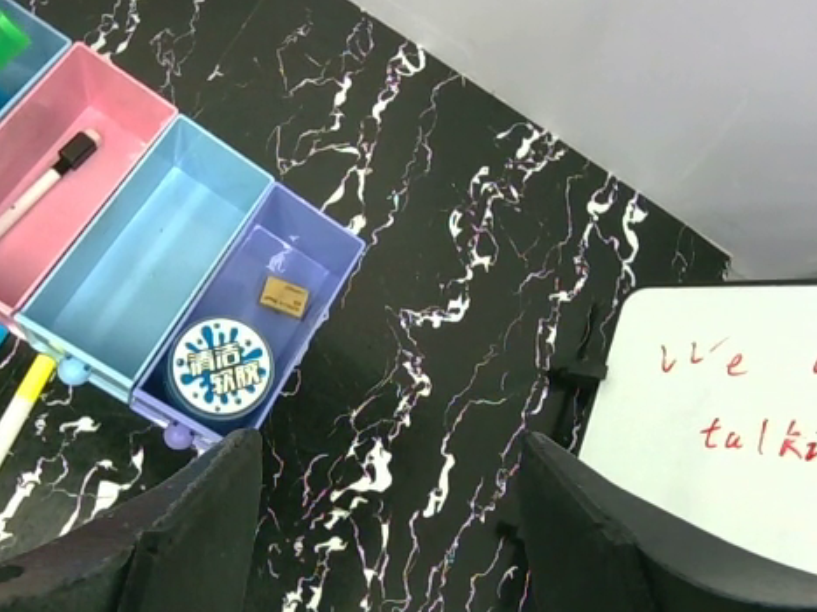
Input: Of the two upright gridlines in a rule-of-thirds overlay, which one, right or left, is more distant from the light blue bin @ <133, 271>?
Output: right
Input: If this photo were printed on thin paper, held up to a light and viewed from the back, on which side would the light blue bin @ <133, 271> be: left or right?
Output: right
